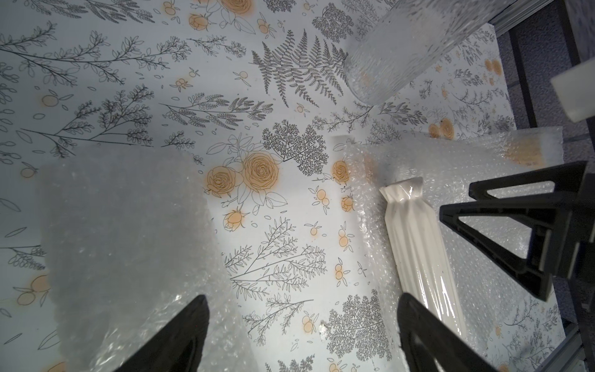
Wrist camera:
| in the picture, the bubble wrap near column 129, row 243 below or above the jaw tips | Above. |
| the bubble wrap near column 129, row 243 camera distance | 11 centimetres. |
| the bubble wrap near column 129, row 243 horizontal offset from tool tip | 9 centimetres left. |
